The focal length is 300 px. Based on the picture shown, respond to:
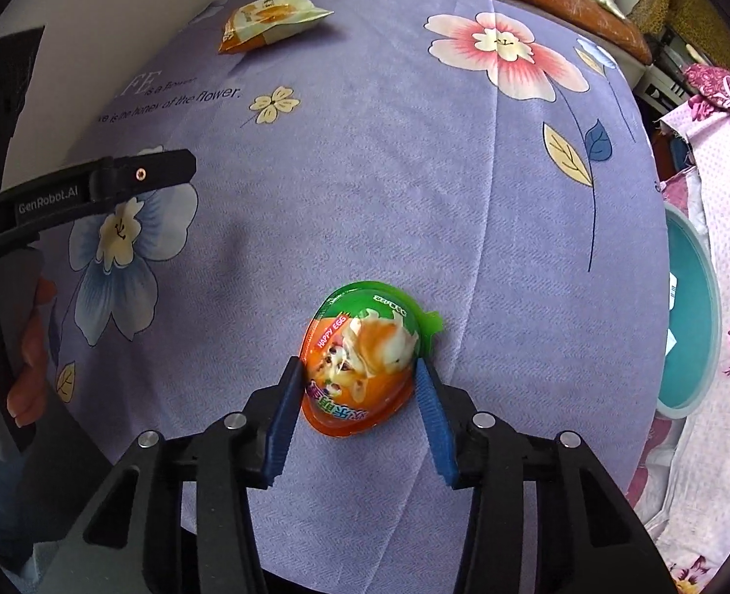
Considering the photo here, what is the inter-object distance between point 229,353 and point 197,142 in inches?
6.34

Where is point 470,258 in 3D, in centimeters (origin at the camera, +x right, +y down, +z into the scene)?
(5.4, -2.0, 14.8)

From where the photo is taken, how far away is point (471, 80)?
0.176 metres

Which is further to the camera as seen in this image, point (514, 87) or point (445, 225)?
point (514, 87)

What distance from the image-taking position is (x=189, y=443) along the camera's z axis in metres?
0.065

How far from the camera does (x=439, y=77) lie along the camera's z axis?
178mm

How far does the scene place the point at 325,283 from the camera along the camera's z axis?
15.1 centimetres

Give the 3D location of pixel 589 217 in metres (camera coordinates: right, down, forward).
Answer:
(0.142, -0.049, 0.146)

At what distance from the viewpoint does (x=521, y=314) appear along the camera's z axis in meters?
0.139

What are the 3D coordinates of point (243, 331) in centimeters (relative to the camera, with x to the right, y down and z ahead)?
(-6.3, 1.8, 14.8)

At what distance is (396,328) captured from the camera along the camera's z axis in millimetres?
105

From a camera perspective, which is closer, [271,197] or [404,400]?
[404,400]

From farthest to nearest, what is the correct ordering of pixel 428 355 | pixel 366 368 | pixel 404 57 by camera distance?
pixel 404 57 → pixel 428 355 → pixel 366 368

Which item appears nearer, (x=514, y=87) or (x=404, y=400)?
(x=404, y=400)

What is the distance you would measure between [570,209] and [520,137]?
0.060 m

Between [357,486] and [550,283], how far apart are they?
14.5cm

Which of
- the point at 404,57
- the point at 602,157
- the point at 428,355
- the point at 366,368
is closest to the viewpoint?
the point at 366,368

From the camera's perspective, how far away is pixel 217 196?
0.167 m

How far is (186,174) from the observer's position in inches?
4.91

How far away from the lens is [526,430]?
12.7 cm

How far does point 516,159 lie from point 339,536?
24.1 cm

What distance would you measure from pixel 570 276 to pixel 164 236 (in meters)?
0.249

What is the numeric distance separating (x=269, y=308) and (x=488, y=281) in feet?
0.372
